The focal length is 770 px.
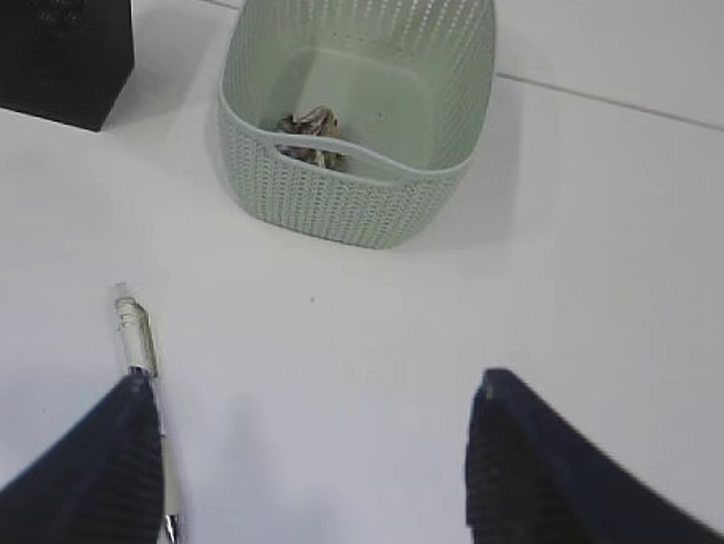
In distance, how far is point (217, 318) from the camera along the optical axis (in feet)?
1.435

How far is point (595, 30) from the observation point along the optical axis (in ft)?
2.137

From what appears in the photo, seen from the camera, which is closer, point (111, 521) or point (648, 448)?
point (111, 521)

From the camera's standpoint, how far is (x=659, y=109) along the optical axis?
609 millimetres

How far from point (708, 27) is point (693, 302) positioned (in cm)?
30.1

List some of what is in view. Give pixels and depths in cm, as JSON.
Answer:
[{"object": "cream pen", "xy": [138, 337], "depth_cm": 41.2}]

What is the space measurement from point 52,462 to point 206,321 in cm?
34.9

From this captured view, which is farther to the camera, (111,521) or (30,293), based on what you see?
(30,293)

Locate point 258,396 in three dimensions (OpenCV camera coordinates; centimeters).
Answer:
(-5.5, 6.6, 41.6)

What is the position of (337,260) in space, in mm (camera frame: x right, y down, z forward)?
(-15, -7, 477)

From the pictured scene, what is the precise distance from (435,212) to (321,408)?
0.129m

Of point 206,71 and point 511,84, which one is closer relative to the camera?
point 206,71

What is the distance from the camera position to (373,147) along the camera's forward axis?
21.02 inches

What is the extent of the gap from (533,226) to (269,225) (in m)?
0.176

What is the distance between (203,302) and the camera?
441 mm

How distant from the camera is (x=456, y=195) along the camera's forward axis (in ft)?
1.724

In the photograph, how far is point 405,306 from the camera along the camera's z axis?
18.39 inches

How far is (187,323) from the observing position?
0.432 metres
